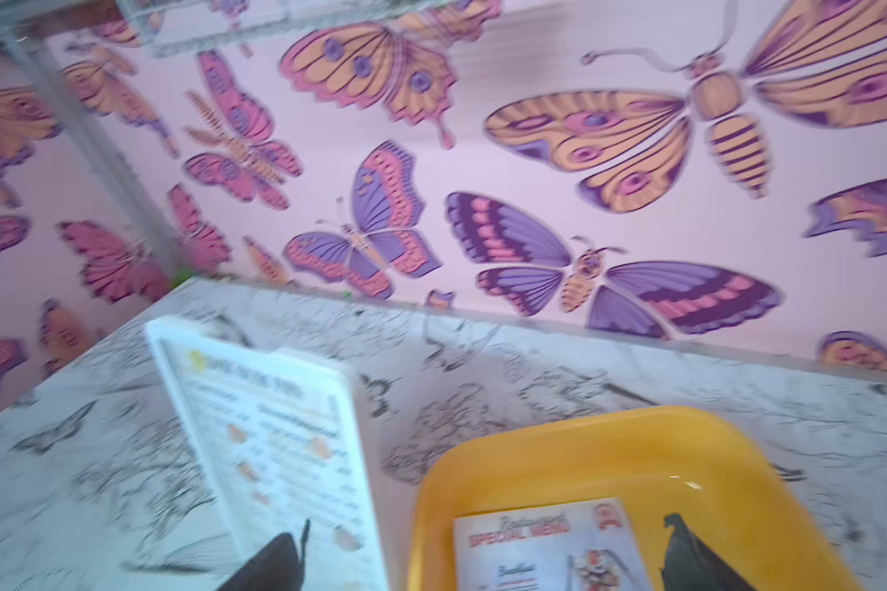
With a reach of 40 cm from the fingertips, would the gripper be unable to touch the white menu holder at (270, 409) without moving the arm? Write 1 for yes and 0 for no.
=> 0
To place the yellow tray at (669, 459) at the white menu holder at (270, 409), which direction across the image would it travel, left or right?
=> left
does moving the yellow tray at (669, 459) to the white menu holder at (270, 409) mean bringing it closer to the camera or farther from the camera?
=> closer
